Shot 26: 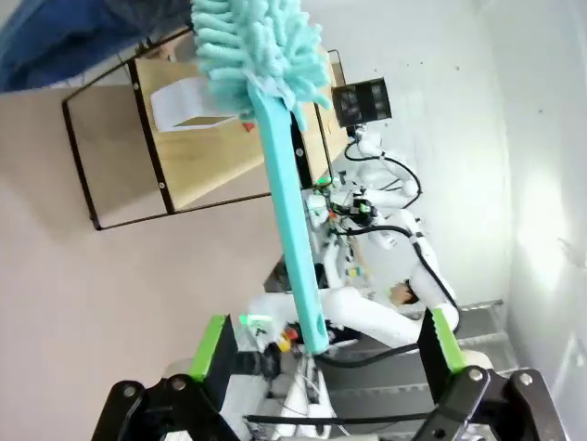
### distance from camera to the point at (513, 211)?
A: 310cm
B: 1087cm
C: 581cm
A

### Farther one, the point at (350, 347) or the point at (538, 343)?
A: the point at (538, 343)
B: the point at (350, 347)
B

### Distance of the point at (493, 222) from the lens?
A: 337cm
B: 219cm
A

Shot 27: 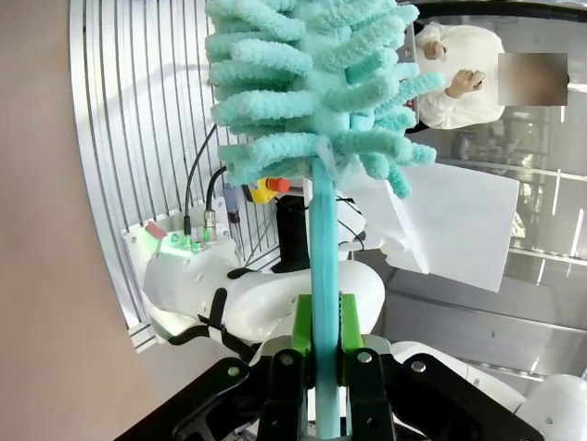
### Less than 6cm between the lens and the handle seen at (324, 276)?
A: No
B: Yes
A

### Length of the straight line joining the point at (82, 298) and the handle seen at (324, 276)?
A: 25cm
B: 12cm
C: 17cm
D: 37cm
D

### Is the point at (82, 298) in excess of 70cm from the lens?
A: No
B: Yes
A

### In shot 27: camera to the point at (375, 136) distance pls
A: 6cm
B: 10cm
B

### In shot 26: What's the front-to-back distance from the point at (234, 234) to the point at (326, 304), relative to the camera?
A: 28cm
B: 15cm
B

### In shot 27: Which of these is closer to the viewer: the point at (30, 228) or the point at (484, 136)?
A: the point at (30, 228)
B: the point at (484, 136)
A

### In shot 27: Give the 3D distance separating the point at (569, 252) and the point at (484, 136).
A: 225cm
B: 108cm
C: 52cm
B

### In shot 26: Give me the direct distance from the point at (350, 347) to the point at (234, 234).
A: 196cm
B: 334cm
B

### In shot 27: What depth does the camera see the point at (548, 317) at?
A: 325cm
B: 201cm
B

